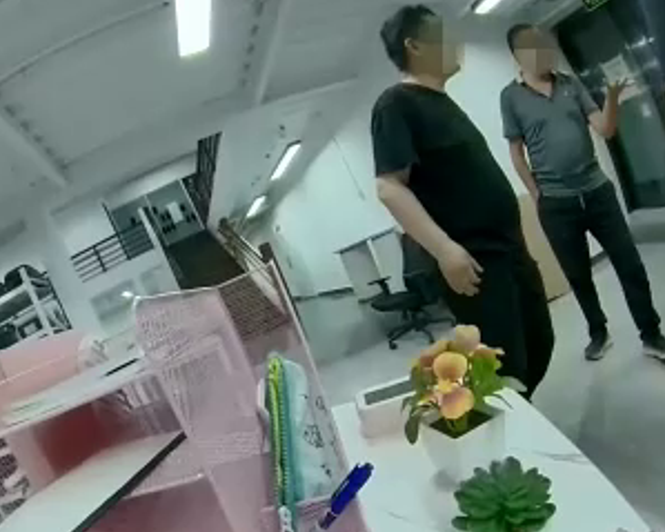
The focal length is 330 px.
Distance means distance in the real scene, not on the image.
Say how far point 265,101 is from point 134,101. 129.1cm
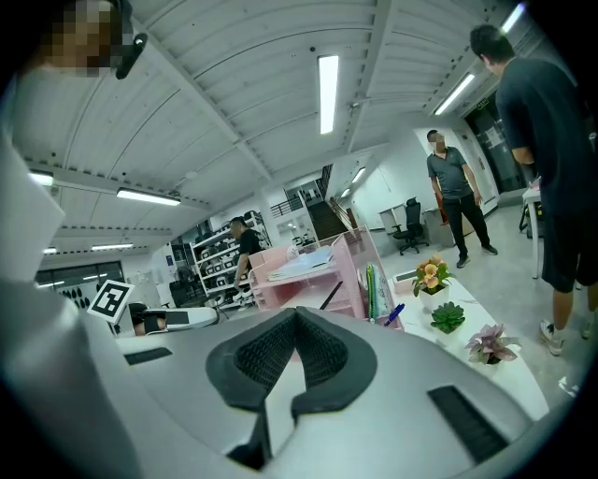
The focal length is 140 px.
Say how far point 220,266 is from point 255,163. 254.1cm
